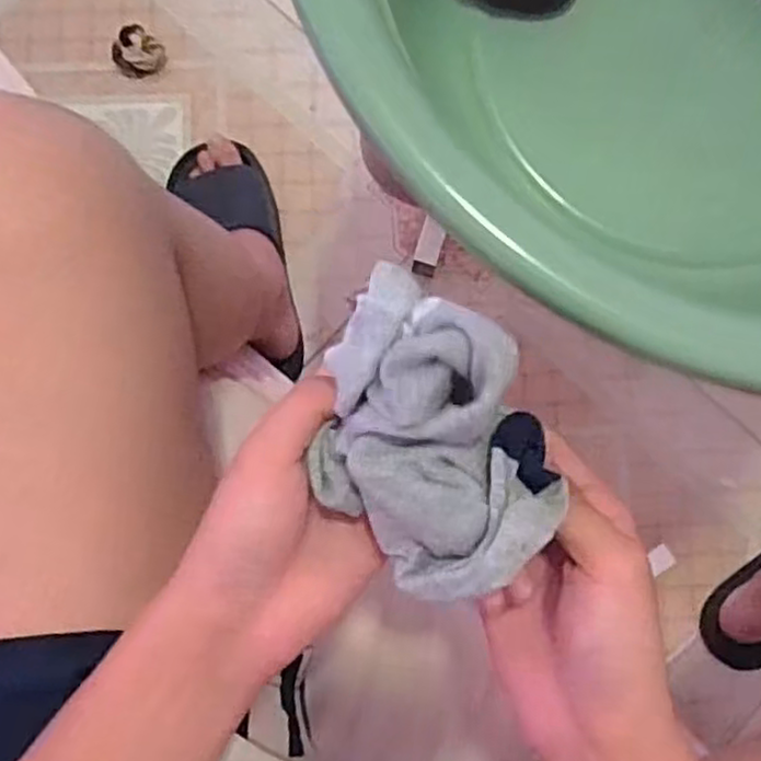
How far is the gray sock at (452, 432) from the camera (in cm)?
28.4
